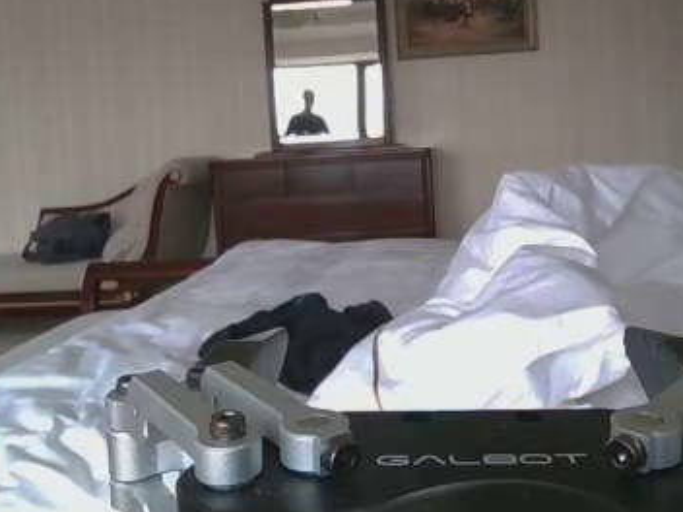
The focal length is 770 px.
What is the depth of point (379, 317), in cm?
117.8
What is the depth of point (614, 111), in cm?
429.8
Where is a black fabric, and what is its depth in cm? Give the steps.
Location: (70, 237)
Edge pixels: (28, 242), (109, 234)
Apparent size = √((109 − 28)² + (242 − 234)²) = 81 px
Real size ≈ 41.3 cm
Distance from the camera = focal length × real size / apparent size = 770 × 41.3 / 81 = 392.6 cm
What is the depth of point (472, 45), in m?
4.32
